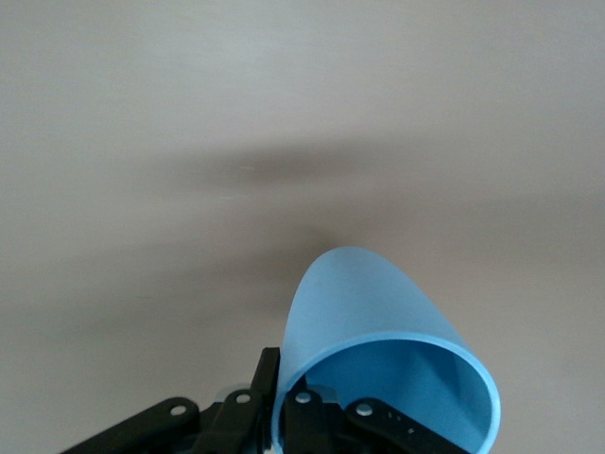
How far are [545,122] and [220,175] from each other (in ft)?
0.943

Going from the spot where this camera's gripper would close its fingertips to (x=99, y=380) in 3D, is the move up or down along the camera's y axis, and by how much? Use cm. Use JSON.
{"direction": "down", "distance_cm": 9.1}

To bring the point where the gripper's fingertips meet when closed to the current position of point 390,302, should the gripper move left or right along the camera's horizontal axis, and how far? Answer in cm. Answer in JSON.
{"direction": "right", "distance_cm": 4.3}

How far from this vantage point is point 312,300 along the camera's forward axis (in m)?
0.153

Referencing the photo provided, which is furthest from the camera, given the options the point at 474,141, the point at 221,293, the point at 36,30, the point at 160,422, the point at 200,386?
the point at 200,386

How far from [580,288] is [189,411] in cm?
43.1

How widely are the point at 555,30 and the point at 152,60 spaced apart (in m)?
0.319

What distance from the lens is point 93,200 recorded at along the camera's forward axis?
307mm

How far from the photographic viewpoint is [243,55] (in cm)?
27.9

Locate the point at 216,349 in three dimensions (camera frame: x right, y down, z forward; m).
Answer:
(-0.091, 0.120, 0.371)

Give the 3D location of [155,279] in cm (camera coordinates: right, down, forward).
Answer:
(-13.9, 4.5, 33.8)

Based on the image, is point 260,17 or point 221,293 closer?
point 260,17

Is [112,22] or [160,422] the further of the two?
[112,22]

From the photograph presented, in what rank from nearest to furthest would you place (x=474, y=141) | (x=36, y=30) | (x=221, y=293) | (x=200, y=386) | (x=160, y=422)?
(x=160, y=422)
(x=36, y=30)
(x=474, y=141)
(x=221, y=293)
(x=200, y=386)

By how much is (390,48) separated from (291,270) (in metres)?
0.208

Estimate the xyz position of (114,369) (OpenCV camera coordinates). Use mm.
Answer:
(-193, 140, 369)

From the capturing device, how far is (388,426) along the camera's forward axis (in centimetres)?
10.1

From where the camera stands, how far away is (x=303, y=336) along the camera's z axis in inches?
5.10

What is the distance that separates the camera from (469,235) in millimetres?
352

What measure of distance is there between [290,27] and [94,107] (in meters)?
0.163

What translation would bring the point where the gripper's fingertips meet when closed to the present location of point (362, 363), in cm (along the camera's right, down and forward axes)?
(4.1, 0.9, 3.1)

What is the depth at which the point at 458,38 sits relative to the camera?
28.8 centimetres

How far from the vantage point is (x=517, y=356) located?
16.26 inches

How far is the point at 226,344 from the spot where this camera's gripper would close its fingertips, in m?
0.224

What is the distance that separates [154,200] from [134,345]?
0.502 feet

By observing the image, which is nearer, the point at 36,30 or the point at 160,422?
the point at 160,422

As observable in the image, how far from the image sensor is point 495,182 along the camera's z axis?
0.335 metres
